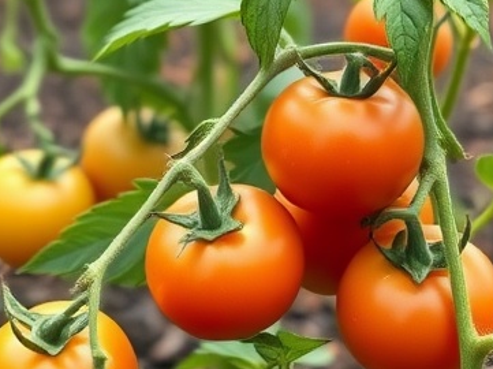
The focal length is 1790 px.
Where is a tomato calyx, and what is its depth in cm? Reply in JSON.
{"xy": [353, 77], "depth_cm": 66.2}
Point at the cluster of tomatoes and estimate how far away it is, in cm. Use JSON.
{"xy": [239, 248], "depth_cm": 65.7}
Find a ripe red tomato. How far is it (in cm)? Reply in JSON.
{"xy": [411, 315], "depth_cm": 66.0}
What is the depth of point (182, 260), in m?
0.665
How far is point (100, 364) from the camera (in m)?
0.670
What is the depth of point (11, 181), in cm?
88.0
